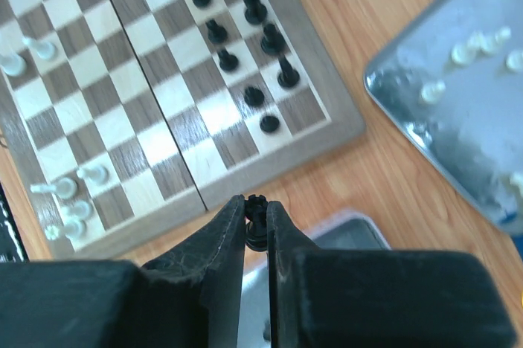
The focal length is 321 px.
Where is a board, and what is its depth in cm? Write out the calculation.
Position in the image: (157, 144)
Endpoints: (6, 138), (308, 20)
Span in pixels = √((308 − 6)² + (138 − 20)²) = 324 px
Real span ≈ 28.6 cm
Depth = focal length × real span ÷ span in pixels = 321 × 28.6 ÷ 324 = 28.3 cm
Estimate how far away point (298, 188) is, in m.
0.276
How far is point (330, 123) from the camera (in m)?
0.251
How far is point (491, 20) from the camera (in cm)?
26.4
